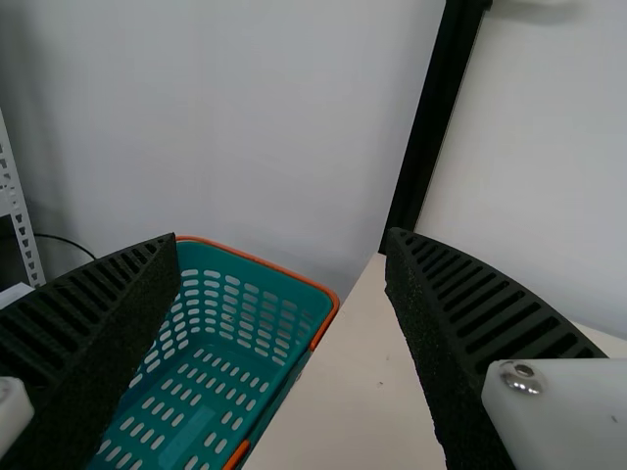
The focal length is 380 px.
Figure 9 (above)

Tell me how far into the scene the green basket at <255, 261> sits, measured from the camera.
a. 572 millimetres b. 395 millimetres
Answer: a.
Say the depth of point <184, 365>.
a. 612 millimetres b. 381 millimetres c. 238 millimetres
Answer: a.
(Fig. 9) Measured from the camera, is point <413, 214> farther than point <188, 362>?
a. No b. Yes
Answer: a.
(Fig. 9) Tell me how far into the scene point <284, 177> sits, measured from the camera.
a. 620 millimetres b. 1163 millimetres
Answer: a.
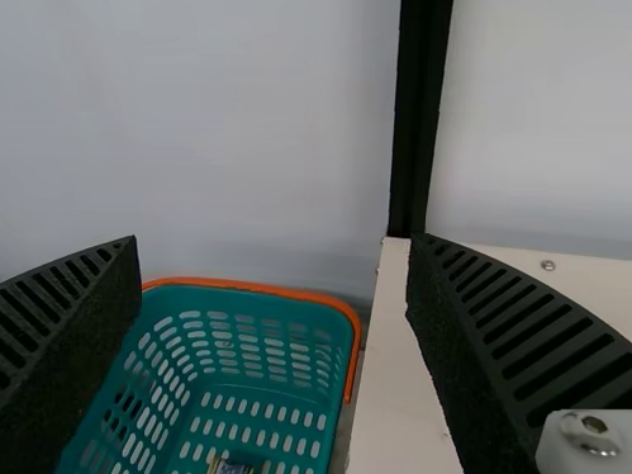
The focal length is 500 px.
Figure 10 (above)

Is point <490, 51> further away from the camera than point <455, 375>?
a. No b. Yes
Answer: b.
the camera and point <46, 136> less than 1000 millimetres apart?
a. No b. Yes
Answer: b.
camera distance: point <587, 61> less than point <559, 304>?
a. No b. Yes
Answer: a.
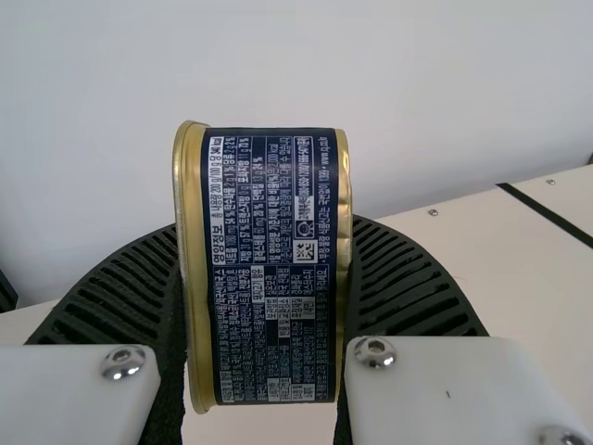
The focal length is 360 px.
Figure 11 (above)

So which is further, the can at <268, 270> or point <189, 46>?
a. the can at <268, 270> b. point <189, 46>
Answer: b.
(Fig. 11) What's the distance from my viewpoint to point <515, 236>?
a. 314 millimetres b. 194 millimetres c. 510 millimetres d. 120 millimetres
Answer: c.
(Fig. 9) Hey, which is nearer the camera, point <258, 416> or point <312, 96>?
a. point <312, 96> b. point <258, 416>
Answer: b.
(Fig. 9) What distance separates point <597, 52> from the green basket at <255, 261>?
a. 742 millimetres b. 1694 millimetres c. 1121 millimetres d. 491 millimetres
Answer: d.
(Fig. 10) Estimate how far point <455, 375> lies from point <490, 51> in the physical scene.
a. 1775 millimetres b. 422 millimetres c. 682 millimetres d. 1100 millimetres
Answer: b.
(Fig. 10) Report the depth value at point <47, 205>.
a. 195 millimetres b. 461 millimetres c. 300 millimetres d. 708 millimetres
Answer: d.
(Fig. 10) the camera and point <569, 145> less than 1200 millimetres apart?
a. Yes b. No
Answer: a.
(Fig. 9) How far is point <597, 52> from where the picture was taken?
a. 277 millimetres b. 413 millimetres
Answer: b.
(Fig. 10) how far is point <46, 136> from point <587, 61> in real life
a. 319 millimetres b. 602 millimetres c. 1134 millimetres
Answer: b.
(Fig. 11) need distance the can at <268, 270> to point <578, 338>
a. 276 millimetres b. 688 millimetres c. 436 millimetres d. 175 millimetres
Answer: c.
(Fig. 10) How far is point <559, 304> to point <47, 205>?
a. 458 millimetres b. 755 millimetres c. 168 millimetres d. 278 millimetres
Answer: b.
